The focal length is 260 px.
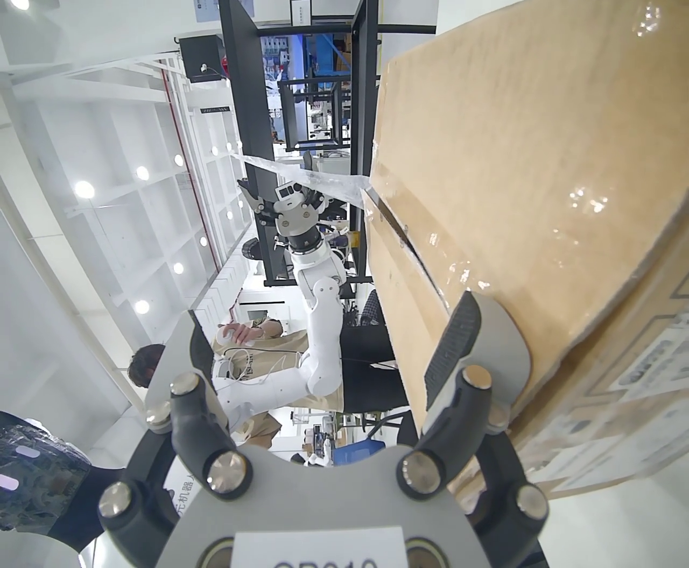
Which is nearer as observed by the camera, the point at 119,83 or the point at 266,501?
the point at 266,501

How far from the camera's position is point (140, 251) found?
4.120 m

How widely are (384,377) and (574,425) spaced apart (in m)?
1.043

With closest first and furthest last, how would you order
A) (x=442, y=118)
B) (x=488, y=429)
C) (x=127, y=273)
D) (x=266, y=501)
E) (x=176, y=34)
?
(x=266, y=501) < (x=488, y=429) < (x=442, y=118) < (x=176, y=34) < (x=127, y=273)

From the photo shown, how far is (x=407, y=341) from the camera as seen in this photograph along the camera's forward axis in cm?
21.5

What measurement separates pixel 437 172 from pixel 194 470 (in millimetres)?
161

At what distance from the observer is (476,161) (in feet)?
0.347

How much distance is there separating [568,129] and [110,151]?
5.170m

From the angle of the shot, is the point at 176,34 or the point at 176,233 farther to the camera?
the point at 176,233

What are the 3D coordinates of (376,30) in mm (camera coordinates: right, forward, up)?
(109, 584, 626)

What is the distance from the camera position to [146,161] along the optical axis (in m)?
4.191

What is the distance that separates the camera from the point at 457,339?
0.086m

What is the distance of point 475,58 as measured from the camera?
105 millimetres

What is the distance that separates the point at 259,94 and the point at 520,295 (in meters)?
0.987

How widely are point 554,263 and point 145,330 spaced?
5097mm

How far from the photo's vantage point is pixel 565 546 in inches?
9.36

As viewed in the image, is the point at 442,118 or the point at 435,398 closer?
the point at 435,398

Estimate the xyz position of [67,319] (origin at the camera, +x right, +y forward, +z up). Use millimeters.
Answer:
(-3292, 3154, -384)

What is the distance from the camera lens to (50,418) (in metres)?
2.864

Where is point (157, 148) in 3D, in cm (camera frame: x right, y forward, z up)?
(-303.9, 441.3, 244.7)

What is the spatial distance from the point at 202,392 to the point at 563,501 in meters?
0.372

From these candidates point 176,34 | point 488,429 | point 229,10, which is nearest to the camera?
point 488,429

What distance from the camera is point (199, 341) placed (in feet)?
0.329
